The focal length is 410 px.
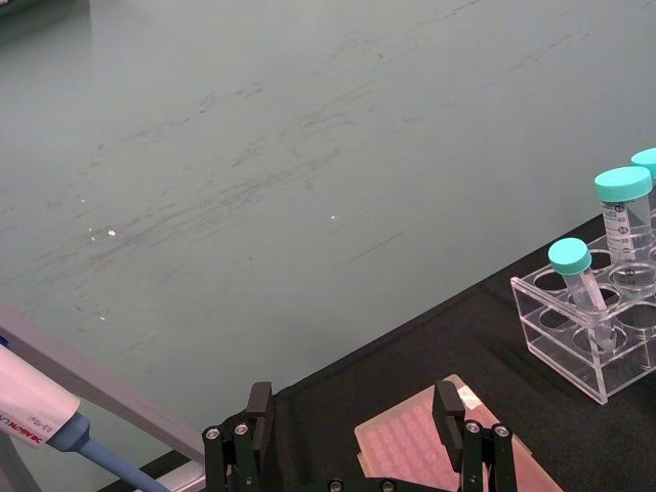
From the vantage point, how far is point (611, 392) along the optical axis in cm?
32.3

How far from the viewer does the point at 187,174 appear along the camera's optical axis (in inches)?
23.45

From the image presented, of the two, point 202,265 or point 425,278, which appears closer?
point 202,265

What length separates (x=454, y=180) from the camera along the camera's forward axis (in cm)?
72.4

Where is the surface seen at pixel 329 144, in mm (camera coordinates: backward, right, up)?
(-646, 0, 153)

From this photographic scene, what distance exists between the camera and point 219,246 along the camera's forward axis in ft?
2.067

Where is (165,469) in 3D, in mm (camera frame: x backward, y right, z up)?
(-415, -170, -238)

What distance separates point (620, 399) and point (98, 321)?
2.100 feet

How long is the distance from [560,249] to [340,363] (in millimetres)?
271

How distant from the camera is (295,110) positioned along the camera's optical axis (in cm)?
62.0

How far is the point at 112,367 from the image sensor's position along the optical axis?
61.4cm

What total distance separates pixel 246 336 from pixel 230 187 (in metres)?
0.248

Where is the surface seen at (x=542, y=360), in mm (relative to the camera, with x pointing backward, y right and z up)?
(-371, 197, -111)

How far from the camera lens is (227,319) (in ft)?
2.151

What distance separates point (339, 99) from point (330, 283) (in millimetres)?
302

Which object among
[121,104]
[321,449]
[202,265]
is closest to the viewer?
[321,449]

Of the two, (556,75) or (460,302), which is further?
(556,75)

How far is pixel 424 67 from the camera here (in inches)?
25.94

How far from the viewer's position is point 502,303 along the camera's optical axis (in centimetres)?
45.2

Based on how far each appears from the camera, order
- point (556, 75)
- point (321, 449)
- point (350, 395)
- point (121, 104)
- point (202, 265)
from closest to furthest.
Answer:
point (321, 449) → point (350, 395) → point (121, 104) → point (202, 265) → point (556, 75)

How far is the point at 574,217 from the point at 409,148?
1.346ft

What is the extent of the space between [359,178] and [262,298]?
254 mm

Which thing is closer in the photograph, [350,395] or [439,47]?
[350,395]
